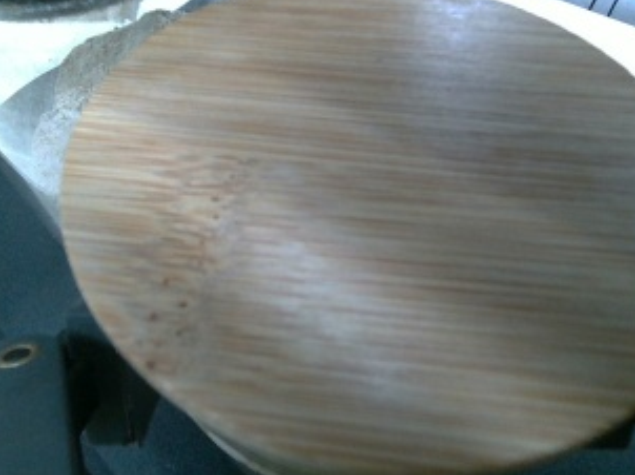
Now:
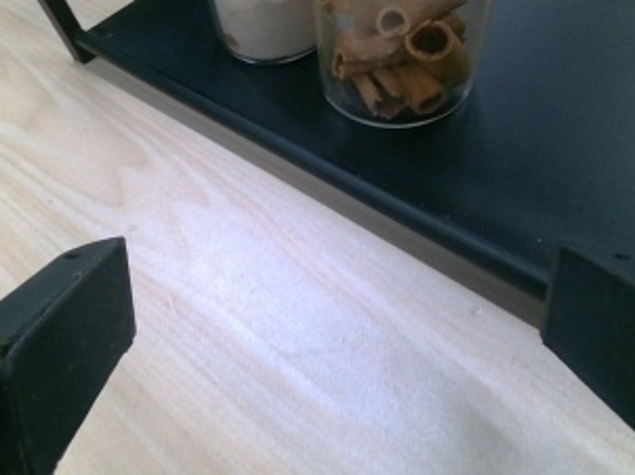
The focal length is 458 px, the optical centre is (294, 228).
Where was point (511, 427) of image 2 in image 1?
out of view
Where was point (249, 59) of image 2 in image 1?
hidden
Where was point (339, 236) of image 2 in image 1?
out of view
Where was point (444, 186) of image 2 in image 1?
out of view
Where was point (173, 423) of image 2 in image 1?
out of view
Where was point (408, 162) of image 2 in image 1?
out of view
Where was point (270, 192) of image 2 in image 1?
out of view
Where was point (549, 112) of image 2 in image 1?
out of view
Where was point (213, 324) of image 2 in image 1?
out of view
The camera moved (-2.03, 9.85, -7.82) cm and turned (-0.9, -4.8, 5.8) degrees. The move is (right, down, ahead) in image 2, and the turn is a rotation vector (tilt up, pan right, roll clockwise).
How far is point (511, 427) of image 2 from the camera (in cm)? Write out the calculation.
Same point in image 1: out of view, so can't triangulate
Estimated depth ≈ 12.4 cm
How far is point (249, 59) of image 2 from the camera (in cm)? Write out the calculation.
Same point in image 1: hidden, so can't triangulate
Estimated depth ≈ 21.4 cm
